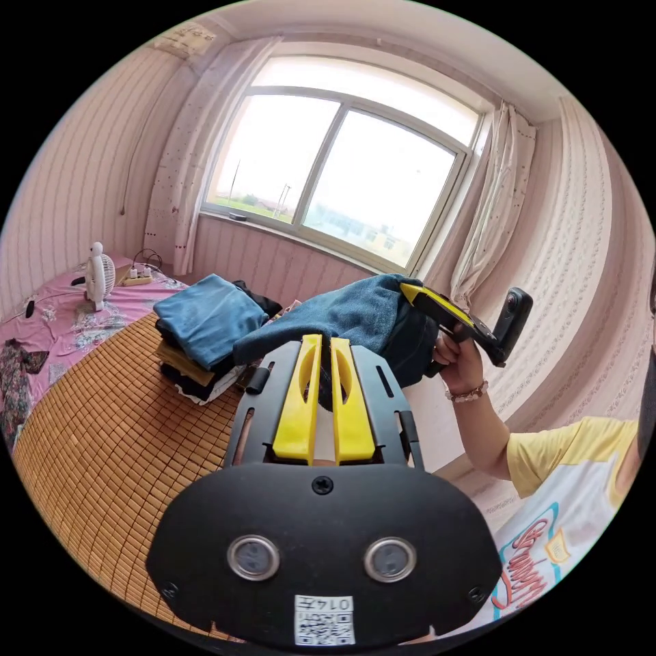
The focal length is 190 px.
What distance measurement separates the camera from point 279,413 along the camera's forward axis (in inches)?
2.83

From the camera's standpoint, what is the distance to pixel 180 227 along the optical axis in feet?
3.831

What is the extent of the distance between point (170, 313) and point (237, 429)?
51.0 cm

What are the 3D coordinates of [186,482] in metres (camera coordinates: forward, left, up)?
(0.282, 0.328, -0.336)

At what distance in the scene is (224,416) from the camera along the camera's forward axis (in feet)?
1.534

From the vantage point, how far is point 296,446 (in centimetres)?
6.1

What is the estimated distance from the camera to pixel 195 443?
36.7cm

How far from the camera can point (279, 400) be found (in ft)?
0.250

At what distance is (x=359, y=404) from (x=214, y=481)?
0.062 meters

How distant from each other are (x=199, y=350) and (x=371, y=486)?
47.5 centimetres

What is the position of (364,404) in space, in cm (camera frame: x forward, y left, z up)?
(7.8, -1.4, -3.0)

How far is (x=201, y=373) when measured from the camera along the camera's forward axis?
0.469m

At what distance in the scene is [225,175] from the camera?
113.4 centimetres

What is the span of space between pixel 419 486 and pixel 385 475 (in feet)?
0.039

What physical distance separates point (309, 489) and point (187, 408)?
0.581 m

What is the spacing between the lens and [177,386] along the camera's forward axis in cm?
46.2

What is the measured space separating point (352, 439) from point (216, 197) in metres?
1.975

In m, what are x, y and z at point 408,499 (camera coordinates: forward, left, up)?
(0.040, -0.023, -0.048)
